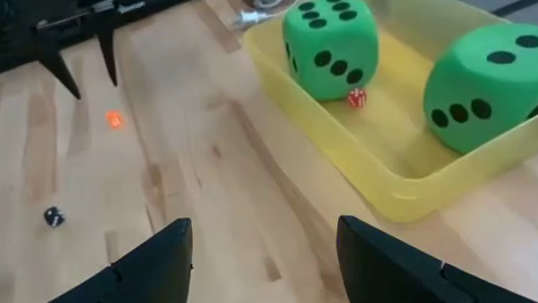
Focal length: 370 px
Which way, left or right, should the green die @ [510, 70] be dragged across the image to reach the tiny black cube @ [53, 215]?
left

Tell me if the tiny black cube @ [53, 215] is up or down from the green die @ [510, 70] in this photo.
down

